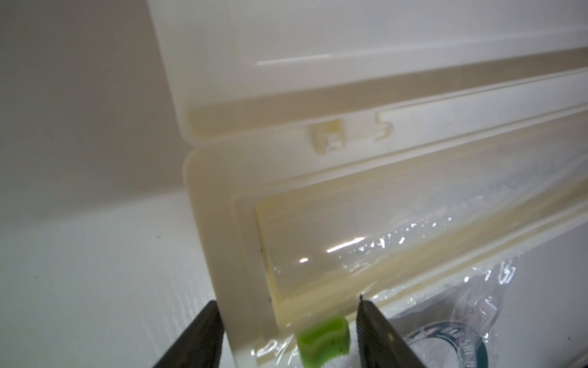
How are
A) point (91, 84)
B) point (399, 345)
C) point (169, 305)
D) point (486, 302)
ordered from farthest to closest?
point (486, 302) > point (169, 305) > point (91, 84) > point (399, 345)

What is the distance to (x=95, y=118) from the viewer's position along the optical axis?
0.389ft

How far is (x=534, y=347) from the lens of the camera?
303 millimetres

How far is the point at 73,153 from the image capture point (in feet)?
0.389

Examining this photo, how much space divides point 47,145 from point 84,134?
0.059 ft

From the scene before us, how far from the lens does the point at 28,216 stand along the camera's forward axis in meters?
0.117

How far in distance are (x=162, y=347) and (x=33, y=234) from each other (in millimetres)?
100

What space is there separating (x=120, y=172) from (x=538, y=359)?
1.766 ft

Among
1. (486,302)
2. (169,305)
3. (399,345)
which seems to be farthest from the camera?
(486,302)

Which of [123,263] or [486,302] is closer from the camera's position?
[123,263]

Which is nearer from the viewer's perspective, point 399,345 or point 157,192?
point 399,345

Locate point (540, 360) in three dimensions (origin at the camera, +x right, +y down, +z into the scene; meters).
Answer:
(0.351, 0.235, 0.315)

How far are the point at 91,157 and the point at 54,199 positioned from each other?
0.094ft

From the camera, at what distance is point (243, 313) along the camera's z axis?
110 mm

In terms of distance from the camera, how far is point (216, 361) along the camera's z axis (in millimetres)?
66

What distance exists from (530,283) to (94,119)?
455 millimetres

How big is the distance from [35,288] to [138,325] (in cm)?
5.8

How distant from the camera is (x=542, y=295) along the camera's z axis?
0.287 m

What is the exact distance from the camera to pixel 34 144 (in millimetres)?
114

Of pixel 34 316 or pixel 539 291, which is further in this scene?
pixel 539 291

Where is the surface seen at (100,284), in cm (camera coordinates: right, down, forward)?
(-11.7, 5.7, 13.3)

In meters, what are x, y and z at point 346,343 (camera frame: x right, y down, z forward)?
(0.023, 0.064, 0.095)

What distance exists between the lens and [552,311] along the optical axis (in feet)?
0.991
